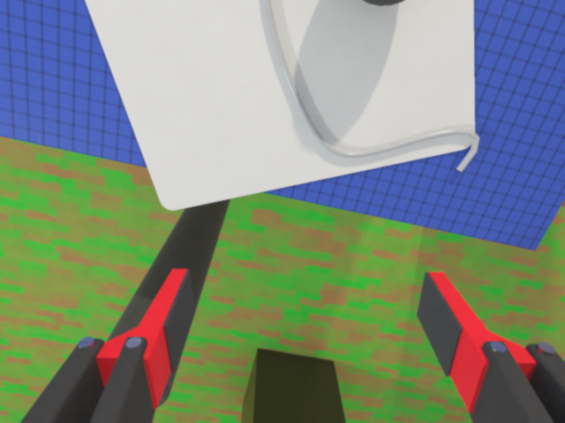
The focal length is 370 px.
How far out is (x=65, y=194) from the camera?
1.24 meters

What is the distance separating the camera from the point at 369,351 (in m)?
1.53

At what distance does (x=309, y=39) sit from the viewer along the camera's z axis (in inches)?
11.29

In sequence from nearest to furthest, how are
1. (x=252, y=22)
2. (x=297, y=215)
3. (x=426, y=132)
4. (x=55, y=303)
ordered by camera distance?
1. (x=252, y=22)
2. (x=426, y=132)
3. (x=297, y=215)
4. (x=55, y=303)

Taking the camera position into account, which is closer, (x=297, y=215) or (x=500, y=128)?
(x=500, y=128)

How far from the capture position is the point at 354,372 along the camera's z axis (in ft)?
5.16

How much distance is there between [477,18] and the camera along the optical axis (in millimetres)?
285

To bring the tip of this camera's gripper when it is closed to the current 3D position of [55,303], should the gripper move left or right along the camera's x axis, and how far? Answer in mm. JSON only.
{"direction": "left", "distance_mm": 883}

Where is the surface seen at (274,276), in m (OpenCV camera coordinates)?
(-0.028, 0.244, 1.376)

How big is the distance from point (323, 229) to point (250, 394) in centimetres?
70.9

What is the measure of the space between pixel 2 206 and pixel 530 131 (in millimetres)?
1495

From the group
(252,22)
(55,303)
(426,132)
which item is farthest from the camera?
(55,303)

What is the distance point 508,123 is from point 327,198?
0.555ft

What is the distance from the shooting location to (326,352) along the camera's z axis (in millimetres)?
1525

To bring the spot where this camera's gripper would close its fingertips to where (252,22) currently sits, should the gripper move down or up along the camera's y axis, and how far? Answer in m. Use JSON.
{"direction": "up", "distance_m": 0.182}

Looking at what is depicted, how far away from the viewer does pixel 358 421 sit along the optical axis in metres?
1.69

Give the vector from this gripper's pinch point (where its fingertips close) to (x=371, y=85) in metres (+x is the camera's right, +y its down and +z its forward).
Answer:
(0.062, -0.140, 0.138)

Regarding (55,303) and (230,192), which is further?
(55,303)

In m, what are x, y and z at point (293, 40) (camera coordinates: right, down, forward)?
(0.009, -0.134, 0.287)

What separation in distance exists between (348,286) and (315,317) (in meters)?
0.19

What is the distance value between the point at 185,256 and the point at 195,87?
337 millimetres

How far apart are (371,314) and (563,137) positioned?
1229mm

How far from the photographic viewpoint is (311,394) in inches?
53.32

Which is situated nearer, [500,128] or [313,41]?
[313,41]

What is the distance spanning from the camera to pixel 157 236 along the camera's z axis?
51.29 inches

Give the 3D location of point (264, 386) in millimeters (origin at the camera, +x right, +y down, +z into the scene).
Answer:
(-66, 640, 1338)

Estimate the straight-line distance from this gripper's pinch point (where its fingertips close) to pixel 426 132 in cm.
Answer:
21.8
